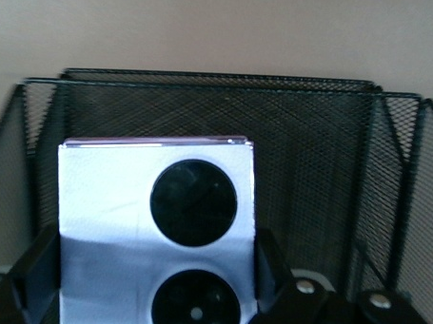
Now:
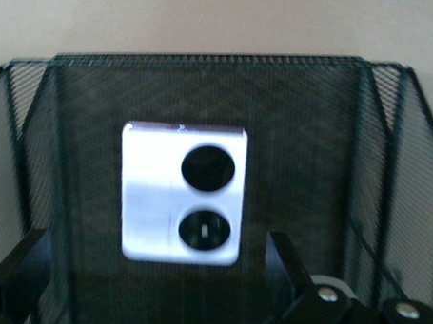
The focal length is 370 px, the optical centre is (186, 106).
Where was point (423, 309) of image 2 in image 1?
on the gripper
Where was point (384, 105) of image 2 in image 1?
[400, 133]
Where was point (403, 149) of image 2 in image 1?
[419, 177]
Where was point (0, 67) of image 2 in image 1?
[16, 86]
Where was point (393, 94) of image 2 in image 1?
[410, 122]
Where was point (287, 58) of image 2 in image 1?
[300, 80]
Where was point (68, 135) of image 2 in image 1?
hidden
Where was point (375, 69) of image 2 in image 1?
[389, 98]
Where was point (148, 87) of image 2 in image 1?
[160, 105]
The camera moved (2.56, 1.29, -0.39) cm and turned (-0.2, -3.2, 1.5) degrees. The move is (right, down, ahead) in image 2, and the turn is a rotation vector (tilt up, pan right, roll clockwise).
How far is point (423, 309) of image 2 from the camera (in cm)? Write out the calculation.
Same point in image 1: it moves with the camera, so can't triangulate
Depth ≈ 9.6 cm
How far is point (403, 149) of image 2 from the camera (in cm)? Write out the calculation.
Same point in image 1: (419, 177)
Lens distortion: small
Without the rotation = (419, 177) rotated by (0.2, 3.2, -1.5) degrees = (451, 172)
Shift in x = 451 - 403 = 48 px
Pixels from centre = 451 - 186 = 265 px
Depth = (focal length × move right - pixels from centre × move ahead) / shift = (370 × 2.56 - 265 × (-0.39)) / 48 = (947.2 - (-103.35)) / 48 = 1050.55 / 48 = 21.9 cm
